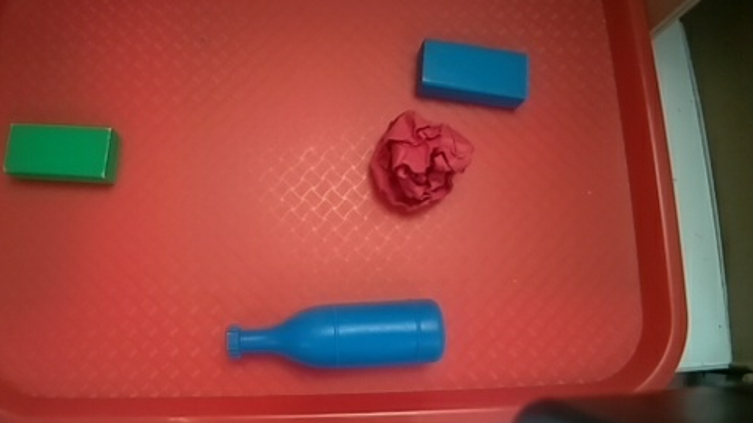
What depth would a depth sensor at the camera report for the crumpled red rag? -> 26.2cm
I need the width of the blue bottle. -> 3.2cm
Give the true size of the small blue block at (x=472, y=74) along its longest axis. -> 6.3cm
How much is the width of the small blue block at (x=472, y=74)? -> 3.1cm
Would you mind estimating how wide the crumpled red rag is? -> 4.7cm
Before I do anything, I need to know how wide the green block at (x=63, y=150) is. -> 3.1cm
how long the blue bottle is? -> 11.1cm
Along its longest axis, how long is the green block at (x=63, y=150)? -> 6.3cm
